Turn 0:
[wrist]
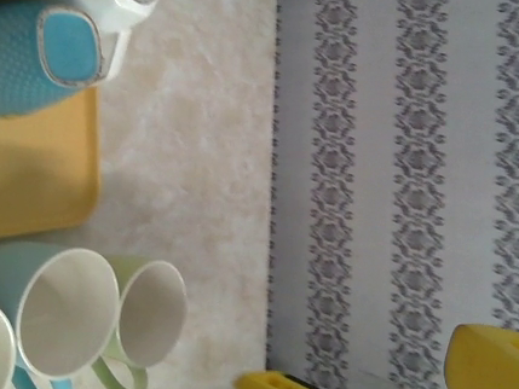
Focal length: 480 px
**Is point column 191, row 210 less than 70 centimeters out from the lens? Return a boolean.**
True

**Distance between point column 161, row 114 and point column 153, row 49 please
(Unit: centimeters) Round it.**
It comes to 7 centimeters.

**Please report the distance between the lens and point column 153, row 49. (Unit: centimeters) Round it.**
Somewhere near 51 centimeters.

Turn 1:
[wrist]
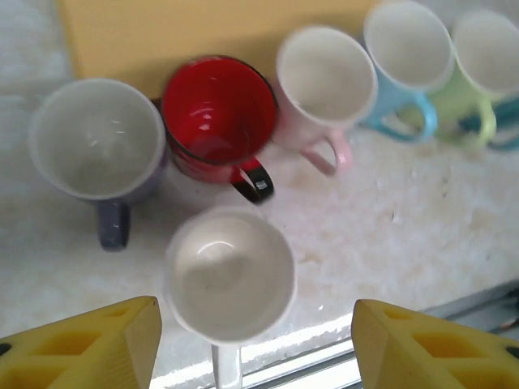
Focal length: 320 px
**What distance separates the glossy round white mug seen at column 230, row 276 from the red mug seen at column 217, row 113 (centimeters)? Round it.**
~15 centimeters

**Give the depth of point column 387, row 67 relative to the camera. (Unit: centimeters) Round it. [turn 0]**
I'd say 75 centimeters.

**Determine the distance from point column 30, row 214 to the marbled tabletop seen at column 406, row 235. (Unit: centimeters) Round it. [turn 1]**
37 centimeters or so.

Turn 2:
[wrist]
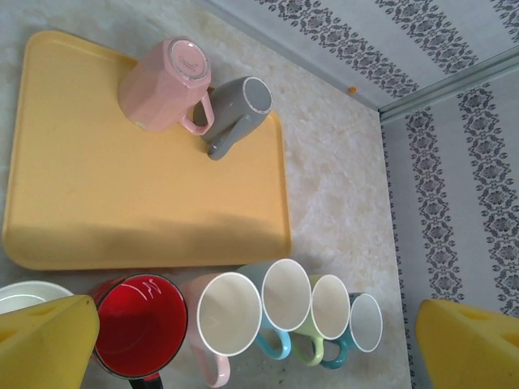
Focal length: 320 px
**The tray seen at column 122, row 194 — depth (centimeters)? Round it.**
I'd say 38 centimeters.

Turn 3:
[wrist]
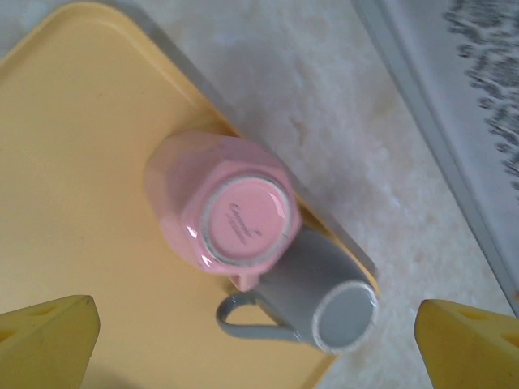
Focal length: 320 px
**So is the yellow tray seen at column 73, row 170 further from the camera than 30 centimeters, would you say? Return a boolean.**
False

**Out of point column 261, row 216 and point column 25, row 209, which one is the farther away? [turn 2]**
The farther one is point column 261, row 216.

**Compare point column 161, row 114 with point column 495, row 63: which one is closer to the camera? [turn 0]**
The closer one is point column 161, row 114.

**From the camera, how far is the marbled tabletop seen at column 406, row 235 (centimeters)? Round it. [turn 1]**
Close to 35 centimeters.

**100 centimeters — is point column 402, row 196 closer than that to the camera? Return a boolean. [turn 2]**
True

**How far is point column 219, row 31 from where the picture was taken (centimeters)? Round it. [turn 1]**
Roughly 34 centimeters from the viewpoint.

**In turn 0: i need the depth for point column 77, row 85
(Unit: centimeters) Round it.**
29 centimeters from the camera.

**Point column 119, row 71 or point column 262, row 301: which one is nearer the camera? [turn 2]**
Pretty sure it's point column 262, row 301.

